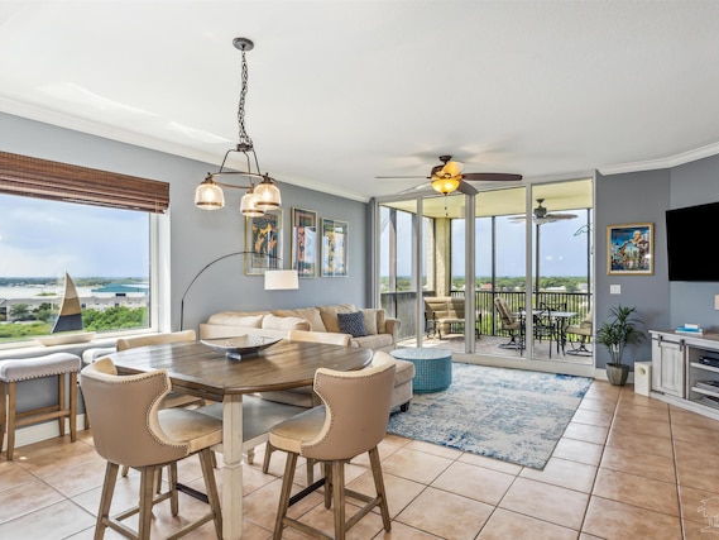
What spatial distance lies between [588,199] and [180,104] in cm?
552

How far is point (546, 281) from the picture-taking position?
20.4ft

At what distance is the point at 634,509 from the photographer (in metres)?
2.39

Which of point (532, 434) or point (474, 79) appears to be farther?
point (532, 434)

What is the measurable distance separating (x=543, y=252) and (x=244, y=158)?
428cm

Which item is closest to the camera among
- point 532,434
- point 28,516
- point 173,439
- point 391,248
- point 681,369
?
point 173,439

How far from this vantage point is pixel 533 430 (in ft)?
11.7

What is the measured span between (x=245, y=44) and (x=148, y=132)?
1979 millimetres

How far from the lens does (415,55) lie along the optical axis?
8.35 feet

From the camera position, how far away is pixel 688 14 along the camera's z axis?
6.97ft

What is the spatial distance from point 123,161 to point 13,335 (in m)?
1.72

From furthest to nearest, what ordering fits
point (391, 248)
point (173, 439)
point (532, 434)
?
1. point (391, 248)
2. point (532, 434)
3. point (173, 439)

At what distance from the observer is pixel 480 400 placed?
438cm

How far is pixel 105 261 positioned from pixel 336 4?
3.25 meters

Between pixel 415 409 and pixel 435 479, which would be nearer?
pixel 435 479

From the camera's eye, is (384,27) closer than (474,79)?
Yes

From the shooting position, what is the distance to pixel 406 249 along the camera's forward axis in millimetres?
7183

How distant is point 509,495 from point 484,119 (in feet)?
9.27

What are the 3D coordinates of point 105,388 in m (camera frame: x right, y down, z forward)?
(-1.05, 0.49, 1.77)

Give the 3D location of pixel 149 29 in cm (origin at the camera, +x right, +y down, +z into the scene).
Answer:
(-112, -128, 229)

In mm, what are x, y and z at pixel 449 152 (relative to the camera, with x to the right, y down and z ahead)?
(960, -1254, 4541)

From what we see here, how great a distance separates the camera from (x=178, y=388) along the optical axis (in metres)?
2.04

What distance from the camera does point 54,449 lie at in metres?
3.26
